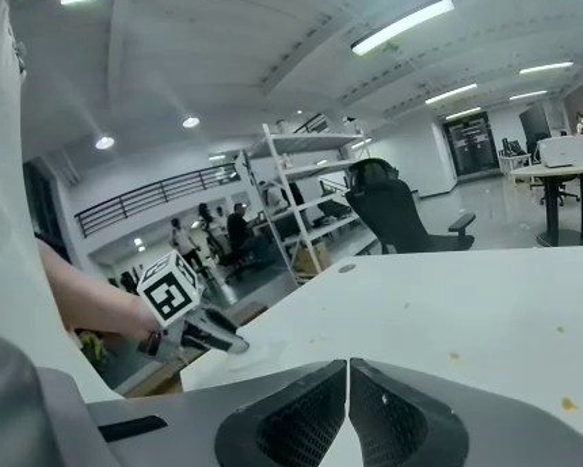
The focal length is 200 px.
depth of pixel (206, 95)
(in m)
2.727

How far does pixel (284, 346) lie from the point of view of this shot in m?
0.343

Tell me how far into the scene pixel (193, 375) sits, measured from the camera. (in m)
0.365

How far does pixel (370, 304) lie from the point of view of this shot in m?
0.354

